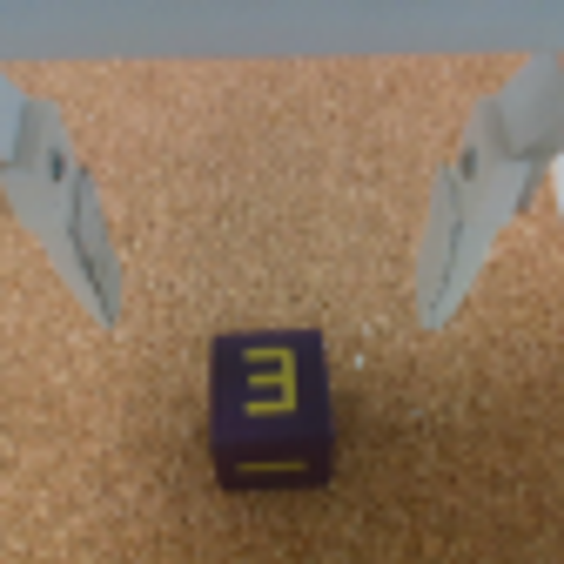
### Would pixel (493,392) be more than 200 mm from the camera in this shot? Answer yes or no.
yes

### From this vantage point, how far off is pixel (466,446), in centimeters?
23.2 cm or so.

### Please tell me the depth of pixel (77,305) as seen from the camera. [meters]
Estimated at 0.270 m.

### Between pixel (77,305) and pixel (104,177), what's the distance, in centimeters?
approx 6.7 cm

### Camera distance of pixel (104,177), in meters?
Roughly 0.309 m.

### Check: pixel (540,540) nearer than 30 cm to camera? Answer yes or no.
yes

